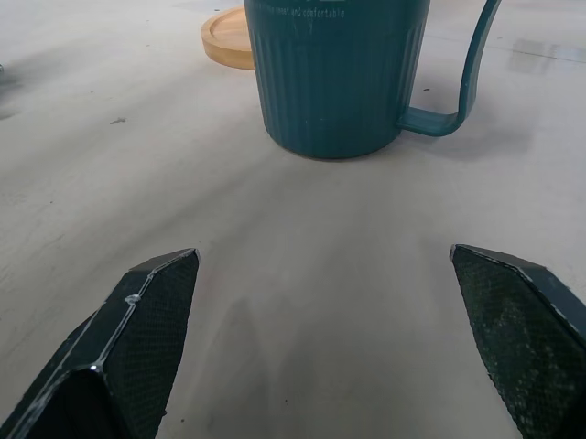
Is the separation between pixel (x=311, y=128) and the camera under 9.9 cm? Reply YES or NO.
NO
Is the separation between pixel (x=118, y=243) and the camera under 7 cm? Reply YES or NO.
NO
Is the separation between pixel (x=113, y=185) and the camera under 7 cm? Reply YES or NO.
NO
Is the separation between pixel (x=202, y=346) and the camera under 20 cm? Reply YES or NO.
YES
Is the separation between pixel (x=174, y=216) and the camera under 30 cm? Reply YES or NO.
YES
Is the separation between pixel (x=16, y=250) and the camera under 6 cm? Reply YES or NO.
NO
